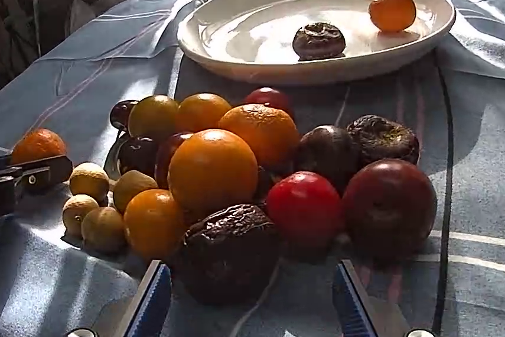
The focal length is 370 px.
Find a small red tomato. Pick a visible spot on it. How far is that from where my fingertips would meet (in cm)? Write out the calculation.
Where the fingertips would meet: at (256, 276), depth ~ 12.9 cm
Small red tomato: at (304, 207), depth ~ 14.2 cm
Ahead = object depth - fingertip depth = 14.2 - 12.9 = 1.3 cm
Right of the fingertips ~ 1.9 cm
Down from the fingertips ~ -2.4 cm
Total distance = sqrt(ahead**2 + right**2 + down**2) = sqrt(1.3**2 + 1.9**2 + (-2.4)**2) = 3.3 cm
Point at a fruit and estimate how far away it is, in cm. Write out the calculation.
Pixel: (212, 172)
Edges: (167, 183), (255, 157)
Size in the image = sqrt((255 - 167)**2 + (183 - 157)**2) = 92 px
True size ~ 3.8 cm
Distance from the camera = focal length * true size / size in the image = 370 * 3.8 / 92 = 15.3 cm
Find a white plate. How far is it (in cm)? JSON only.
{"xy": [238, 36], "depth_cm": 34.2}
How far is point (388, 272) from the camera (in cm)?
14.1
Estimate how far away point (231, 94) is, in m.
0.268
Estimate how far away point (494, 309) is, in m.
0.112
